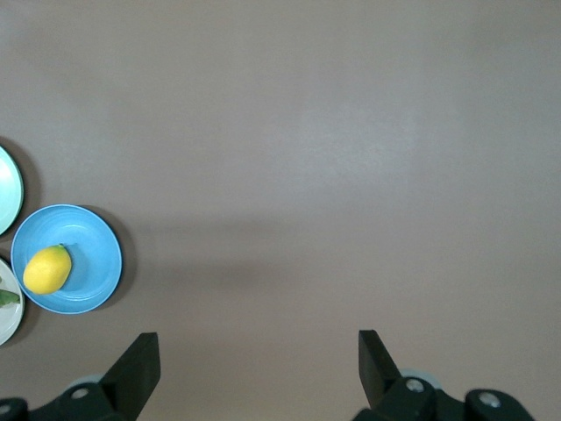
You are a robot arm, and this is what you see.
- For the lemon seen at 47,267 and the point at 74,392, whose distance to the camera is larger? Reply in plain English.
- Between the lemon seen at 47,267 and the point at 74,392, the more distant from the lens is the lemon seen at 47,267.
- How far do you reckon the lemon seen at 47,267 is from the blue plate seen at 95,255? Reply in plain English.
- The lemon seen at 47,267 and the blue plate seen at 95,255 are 7.4 cm apart.
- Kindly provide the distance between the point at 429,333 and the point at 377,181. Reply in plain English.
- Going straight from the point at 429,333 to the point at 377,181 covers 29.2 cm.
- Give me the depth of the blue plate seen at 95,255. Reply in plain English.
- The blue plate seen at 95,255 has a depth from the camera of 60.8 cm.
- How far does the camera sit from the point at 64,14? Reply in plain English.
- The range from the camera to the point at 64,14 is 57.9 cm.
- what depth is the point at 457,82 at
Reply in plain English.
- The distance from the camera to the point at 457,82 is 56.9 cm.
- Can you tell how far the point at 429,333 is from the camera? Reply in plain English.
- The range from the camera to the point at 429,333 is 61.2 cm.
